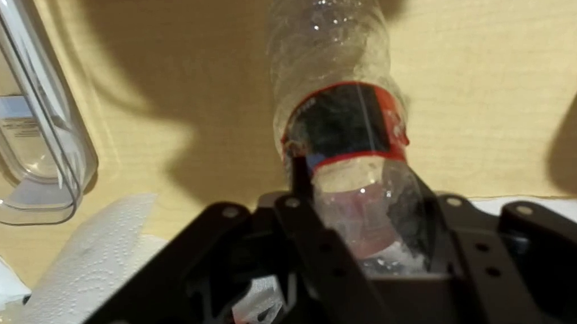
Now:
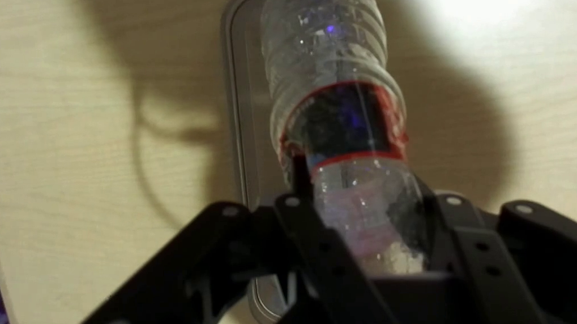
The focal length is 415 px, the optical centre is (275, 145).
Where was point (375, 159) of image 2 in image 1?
moved
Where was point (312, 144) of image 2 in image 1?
moved
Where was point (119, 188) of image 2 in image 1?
out of view
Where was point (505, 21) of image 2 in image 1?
out of view
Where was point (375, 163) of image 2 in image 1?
moved
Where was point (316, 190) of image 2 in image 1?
moved
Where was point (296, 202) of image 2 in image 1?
on the gripper
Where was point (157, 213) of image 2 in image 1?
out of view
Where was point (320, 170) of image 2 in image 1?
moved
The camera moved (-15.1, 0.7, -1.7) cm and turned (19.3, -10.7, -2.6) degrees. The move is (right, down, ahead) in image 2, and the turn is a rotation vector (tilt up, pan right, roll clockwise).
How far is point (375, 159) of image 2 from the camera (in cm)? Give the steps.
In image 1: it moved, so can't triangulate
Depth ≈ 14.4 cm
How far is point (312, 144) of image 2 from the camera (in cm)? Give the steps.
In image 1: it moved, so can't triangulate
Depth ≈ 15.6 cm
